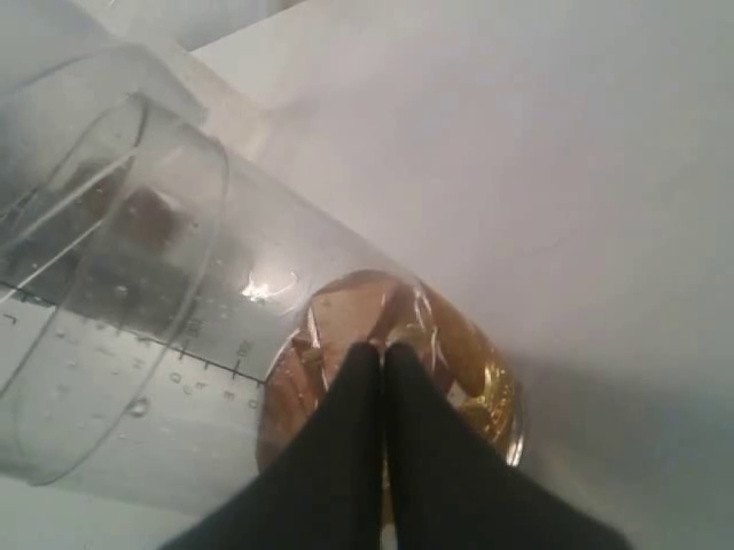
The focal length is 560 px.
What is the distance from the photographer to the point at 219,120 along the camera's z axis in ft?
1.575

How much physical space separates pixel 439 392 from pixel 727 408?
0.103 meters

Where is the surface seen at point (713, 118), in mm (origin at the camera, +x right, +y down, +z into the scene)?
(119, -45, 196)

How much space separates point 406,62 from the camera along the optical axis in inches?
14.39

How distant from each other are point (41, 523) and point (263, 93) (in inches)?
15.30

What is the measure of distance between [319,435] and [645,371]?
12.8cm

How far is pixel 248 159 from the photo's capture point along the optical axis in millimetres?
468

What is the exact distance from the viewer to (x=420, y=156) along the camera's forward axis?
0.304 m

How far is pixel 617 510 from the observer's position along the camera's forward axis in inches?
6.27

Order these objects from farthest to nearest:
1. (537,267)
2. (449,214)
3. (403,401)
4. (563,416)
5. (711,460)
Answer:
(449,214)
(537,267)
(563,416)
(711,460)
(403,401)

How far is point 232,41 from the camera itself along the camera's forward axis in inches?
28.39

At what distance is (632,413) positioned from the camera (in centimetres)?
16.9

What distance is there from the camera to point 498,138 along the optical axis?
26.8 centimetres

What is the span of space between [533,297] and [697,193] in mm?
64

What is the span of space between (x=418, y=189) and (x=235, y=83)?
1.301 feet

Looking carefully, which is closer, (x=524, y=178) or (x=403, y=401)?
(x=403, y=401)

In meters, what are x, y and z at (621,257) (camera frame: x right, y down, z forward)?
(0.087, 0.003, 0.195)

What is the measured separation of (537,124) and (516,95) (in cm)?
2.6

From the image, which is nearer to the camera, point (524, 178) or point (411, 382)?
point (411, 382)

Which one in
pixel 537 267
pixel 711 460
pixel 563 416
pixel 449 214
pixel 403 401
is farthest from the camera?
pixel 449 214

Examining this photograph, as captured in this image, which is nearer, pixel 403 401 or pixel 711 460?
pixel 403 401

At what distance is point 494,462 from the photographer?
7.4cm

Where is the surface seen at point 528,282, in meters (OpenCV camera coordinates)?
(0.062, 0.013, 0.216)
